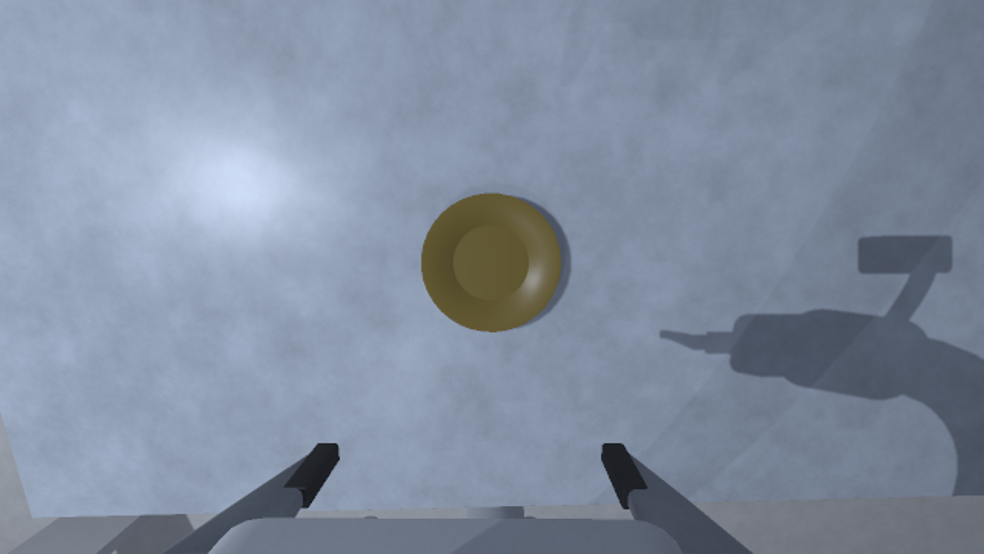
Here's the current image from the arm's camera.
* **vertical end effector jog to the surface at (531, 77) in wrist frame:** up 9 inches
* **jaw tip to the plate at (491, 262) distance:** 10 inches
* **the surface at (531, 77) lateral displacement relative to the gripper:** right 2 inches
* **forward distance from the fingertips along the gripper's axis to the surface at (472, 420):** 10 inches
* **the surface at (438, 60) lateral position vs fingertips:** left 2 inches
